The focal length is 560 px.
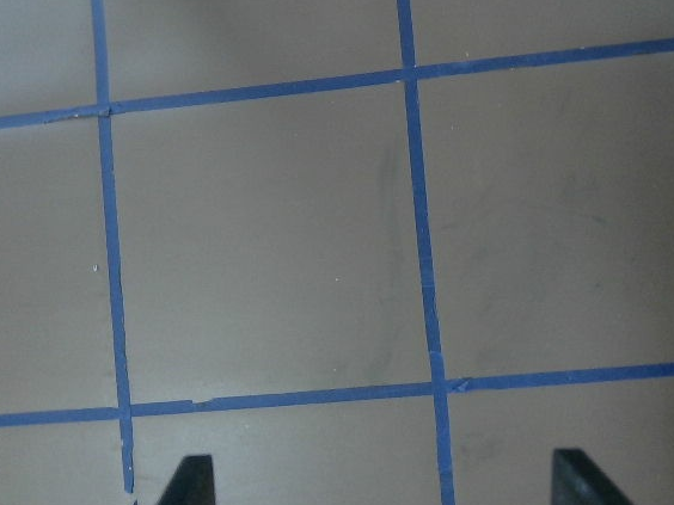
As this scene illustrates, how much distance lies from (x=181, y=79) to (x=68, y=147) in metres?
0.104

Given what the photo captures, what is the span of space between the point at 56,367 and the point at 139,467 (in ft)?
0.335

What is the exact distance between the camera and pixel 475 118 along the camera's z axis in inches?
16.49

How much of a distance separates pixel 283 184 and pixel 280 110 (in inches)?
2.25

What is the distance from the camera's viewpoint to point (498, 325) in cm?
41.3

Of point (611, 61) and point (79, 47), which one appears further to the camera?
point (79, 47)

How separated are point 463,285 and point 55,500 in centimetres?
36.0

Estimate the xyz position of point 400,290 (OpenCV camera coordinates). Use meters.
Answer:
(0.048, 0.029, 0.419)

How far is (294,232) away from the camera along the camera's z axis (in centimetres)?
42.6

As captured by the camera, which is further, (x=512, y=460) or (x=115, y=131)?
(x=115, y=131)

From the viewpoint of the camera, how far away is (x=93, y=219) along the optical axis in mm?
437

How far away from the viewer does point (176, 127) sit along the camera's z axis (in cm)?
43.5

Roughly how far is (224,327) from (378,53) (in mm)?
241

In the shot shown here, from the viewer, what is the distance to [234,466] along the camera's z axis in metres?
0.424

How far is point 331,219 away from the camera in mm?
424

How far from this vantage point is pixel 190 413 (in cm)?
42.7

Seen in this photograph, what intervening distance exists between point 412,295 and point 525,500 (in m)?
0.173

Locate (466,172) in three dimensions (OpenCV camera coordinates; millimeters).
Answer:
(97, -60, 418)

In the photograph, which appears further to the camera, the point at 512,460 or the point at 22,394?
the point at 22,394

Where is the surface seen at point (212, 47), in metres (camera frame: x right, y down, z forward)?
(-0.097, -0.159, 0.434)

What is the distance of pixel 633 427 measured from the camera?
0.404 m
